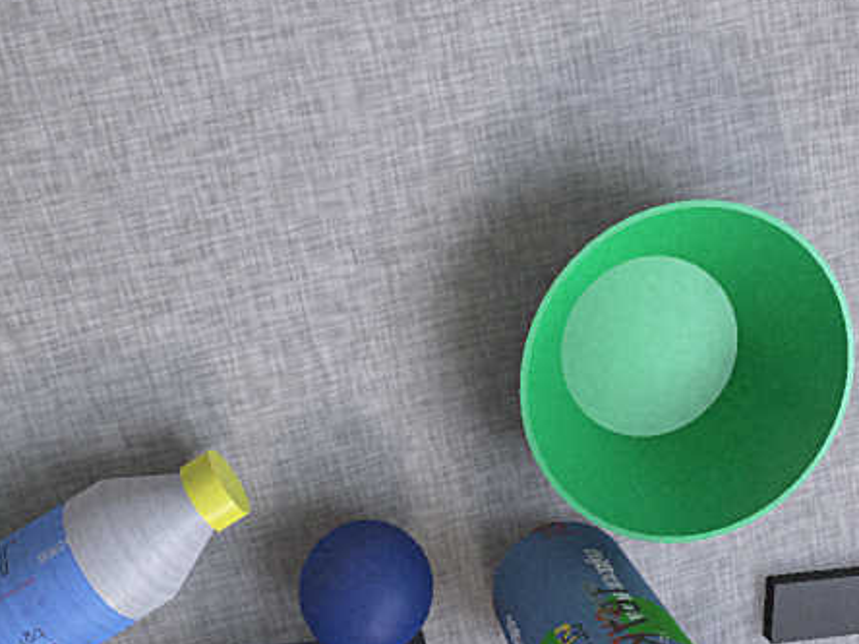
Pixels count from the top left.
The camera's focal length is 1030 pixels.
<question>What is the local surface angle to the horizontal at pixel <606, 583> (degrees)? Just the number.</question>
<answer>90</answer>
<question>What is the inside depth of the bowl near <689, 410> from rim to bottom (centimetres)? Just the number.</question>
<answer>4.8</answer>
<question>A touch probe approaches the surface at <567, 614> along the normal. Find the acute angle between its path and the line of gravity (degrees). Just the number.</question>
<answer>90</answer>
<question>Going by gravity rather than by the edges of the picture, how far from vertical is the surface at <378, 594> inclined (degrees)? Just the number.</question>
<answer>68</answer>
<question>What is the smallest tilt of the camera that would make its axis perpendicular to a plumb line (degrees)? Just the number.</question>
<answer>74</answer>
